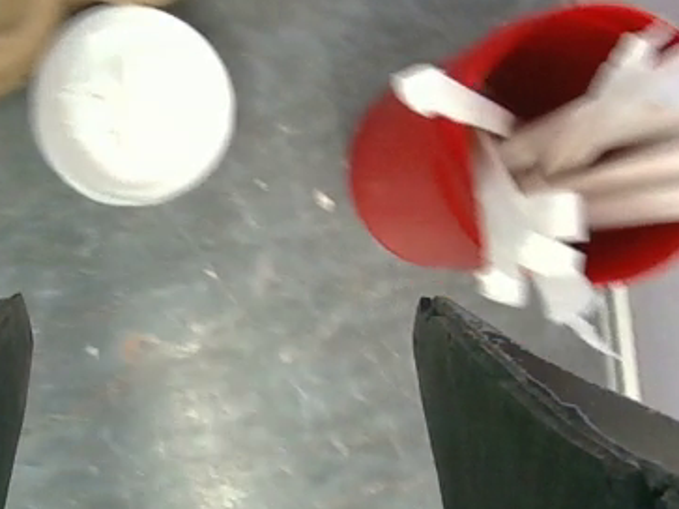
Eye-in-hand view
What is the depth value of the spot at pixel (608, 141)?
It's about 30.2 cm away.
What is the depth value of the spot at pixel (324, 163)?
It's about 43.5 cm away.
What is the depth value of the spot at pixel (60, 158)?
It's about 35.6 cm away.
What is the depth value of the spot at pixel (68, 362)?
It's about 40.4 cm away.
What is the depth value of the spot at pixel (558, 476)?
It's about 9.0 cm away.
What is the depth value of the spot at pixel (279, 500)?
It's about 43.5 cm away.
